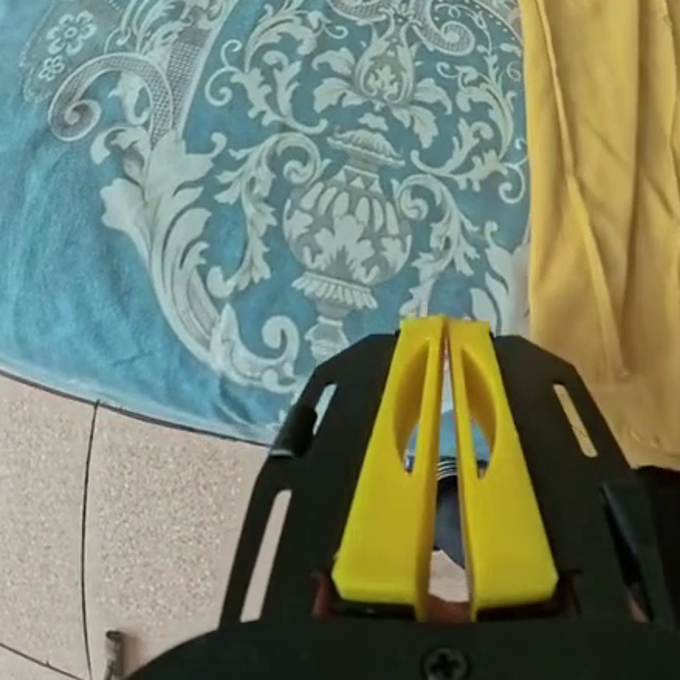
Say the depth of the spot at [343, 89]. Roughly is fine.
26 cm
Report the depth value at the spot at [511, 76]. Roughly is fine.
28 cm
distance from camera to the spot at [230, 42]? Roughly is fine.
26 cm
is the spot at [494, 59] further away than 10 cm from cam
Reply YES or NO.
YES
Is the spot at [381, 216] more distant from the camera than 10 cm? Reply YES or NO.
YES
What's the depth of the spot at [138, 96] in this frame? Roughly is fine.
25 cm
